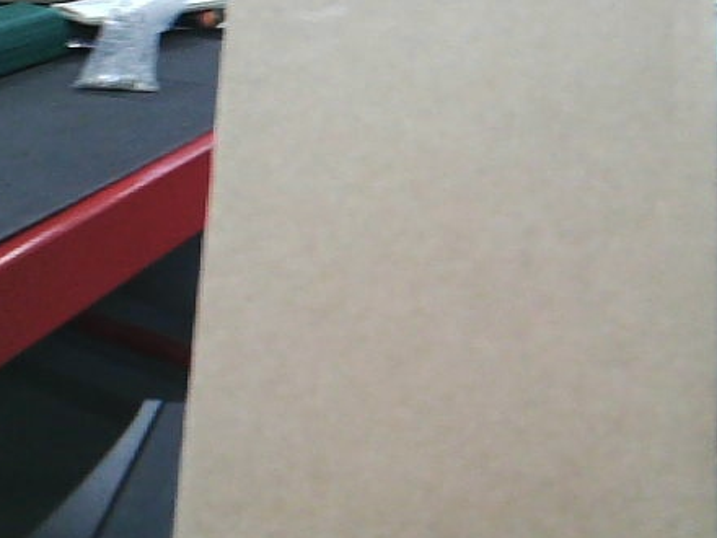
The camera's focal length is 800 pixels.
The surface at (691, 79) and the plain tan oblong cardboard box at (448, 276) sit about 31 mm from each other.
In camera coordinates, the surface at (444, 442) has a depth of 77 mm.
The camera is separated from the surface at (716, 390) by 75 mm.
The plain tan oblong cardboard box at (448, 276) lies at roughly 78 mm from the camera.
